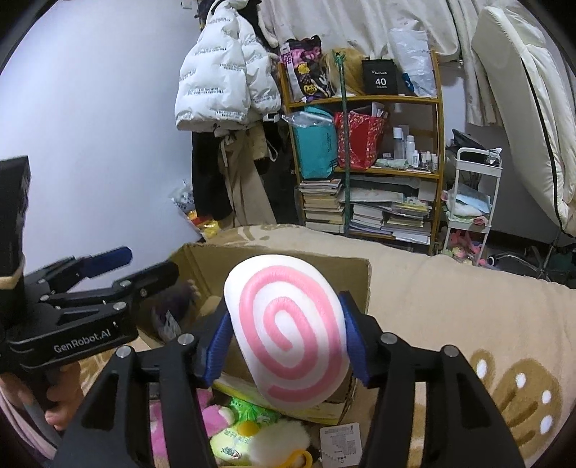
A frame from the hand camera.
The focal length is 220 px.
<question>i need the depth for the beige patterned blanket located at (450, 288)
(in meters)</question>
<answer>Estimated at 0.285 m.</answer>
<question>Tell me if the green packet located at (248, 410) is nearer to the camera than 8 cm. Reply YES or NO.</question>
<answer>NO</answer>
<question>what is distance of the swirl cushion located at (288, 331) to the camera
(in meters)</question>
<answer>It's about 0.090 m away.</answer>
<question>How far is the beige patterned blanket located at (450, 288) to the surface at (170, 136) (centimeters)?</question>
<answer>They're about 130.8 cm apart.</answer>
